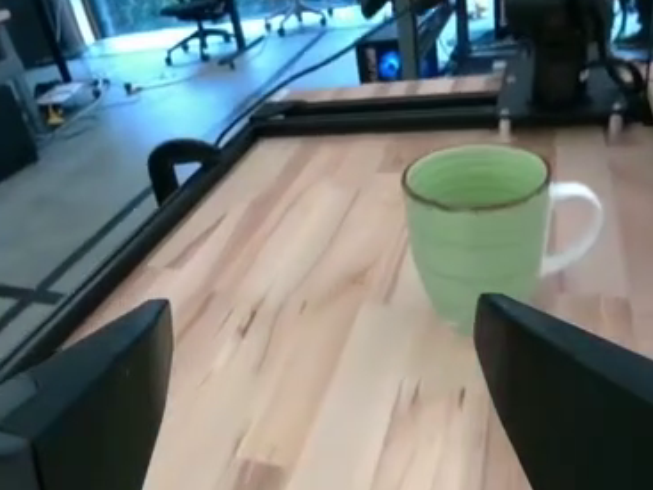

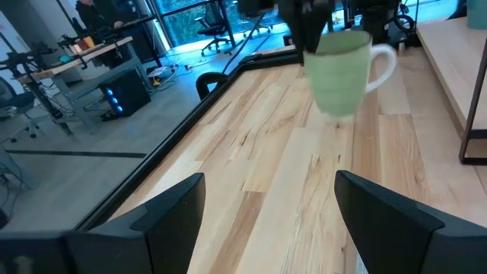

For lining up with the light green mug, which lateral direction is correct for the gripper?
Right.
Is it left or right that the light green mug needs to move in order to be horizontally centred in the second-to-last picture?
Left.
